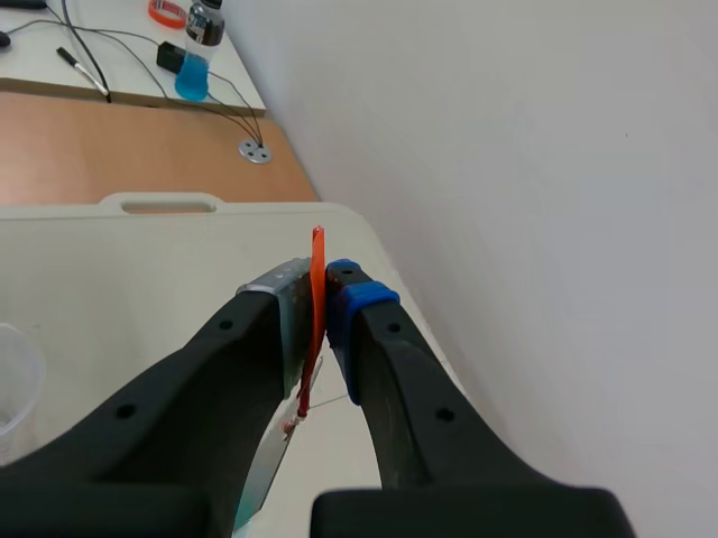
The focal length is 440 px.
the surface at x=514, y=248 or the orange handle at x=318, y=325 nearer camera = the orange handle at x=318, y=325
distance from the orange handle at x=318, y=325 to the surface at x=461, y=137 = 60 cm
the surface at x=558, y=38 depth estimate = 53 cm
